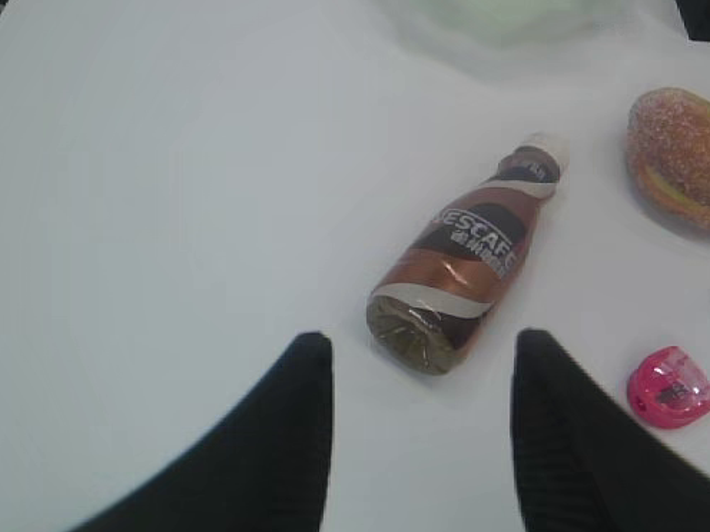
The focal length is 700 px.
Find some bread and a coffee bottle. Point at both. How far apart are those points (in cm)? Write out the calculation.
Bread: pixel (704, 158), depth ≈ 40.9 cm
Coffee bottle: pixel (470, 259), depth ≈ 35.1 cm
Gap across the image ≈ 15.0 cm
Depth gap = 40.9 - 35.1 = 5.8 cm
Distance = sqrt(gap across the image^2 + depth gap^2) = sqrt(15.0^2 + 5.8^2) = 16.1 cm
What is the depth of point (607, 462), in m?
0.078
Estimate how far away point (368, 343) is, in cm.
38.0
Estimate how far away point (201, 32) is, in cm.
53.0
